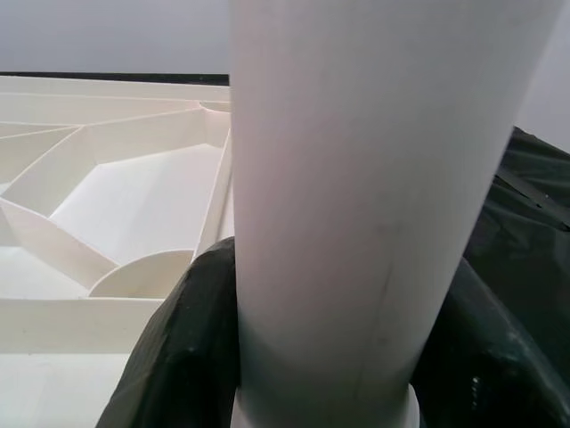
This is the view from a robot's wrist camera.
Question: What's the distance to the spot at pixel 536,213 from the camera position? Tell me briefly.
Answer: Relative to the camera, the spot at pixel 536,213 sits at a depth of 27 centimeters.

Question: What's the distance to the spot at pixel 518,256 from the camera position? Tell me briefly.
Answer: Relative to the camera, the spot at pixel 518,256 sits at a depth of 22 centimeters.

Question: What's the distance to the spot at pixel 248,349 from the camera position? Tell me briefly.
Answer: Relative to the camera, the spot at pixel 248,349 sits at a depth of 6 centimeters.

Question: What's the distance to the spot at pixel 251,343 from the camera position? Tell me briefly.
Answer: Relative to the camera, the spot at pixel 251,343 sits at a depth of 6 centimeters.

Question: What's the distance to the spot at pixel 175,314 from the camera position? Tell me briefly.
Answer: Relative to the camera, the spot at pixel 175,314 sits at a depth of 6 centimeters.

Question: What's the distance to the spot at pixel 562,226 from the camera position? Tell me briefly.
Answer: Relative to the camera, the spot at pixel 562,226 sits at a depth of 25 centimeters.

